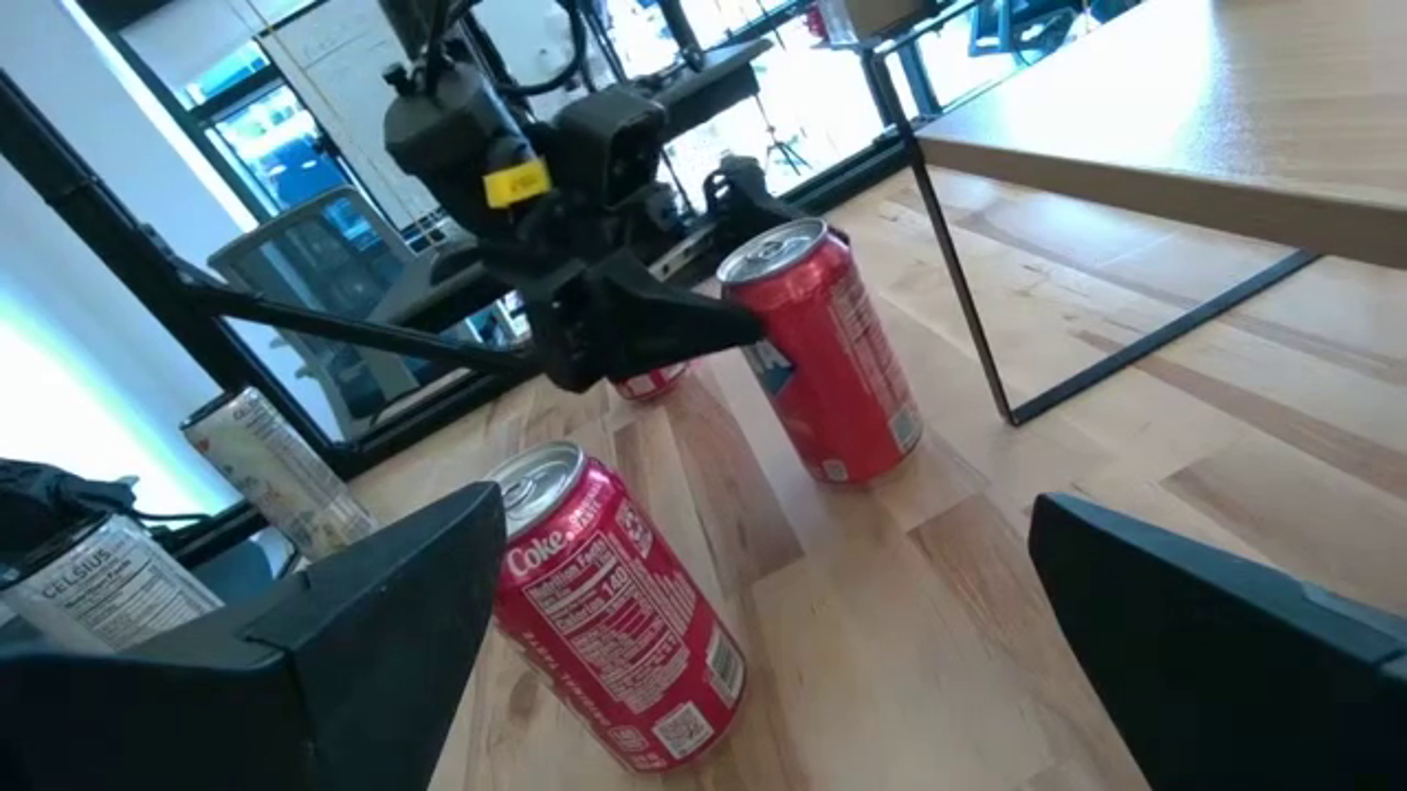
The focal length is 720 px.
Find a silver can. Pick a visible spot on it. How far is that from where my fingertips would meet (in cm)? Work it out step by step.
Where the fingertips would meet: pixel (788, 520), depth: about 10.9 cm
Silver can: pixel (242, 436), depth: about 53.2 cm
Ahead = object depth - fingertip depth = 53.2 - 10.9 = 42.3 cm
Right of the fingertips: about -36.6 cm
Down from the fingertips: about 1.0 cm
Straight-line distance = sqrt(ahead^2 + right^2 + down^2) = sqrt(42.3^2 + (-36.6)^2 + 1.0^2) = 55.9 cm
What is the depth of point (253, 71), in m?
3.128
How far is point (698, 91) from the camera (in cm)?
108.8
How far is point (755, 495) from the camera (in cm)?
39.8
